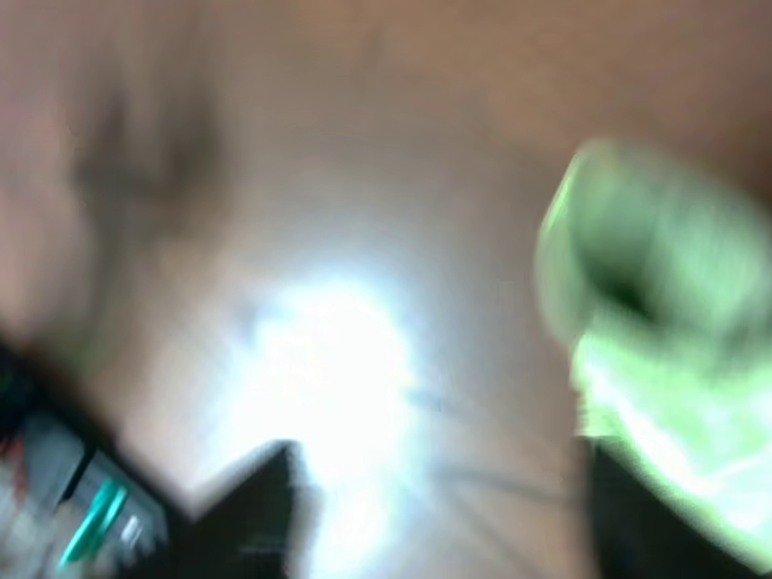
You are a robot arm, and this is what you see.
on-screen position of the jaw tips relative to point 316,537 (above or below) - Above
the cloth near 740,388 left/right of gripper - Right
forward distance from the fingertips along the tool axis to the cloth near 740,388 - 18.6 cm
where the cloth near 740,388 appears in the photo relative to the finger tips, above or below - Above
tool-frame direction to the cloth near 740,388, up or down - Down
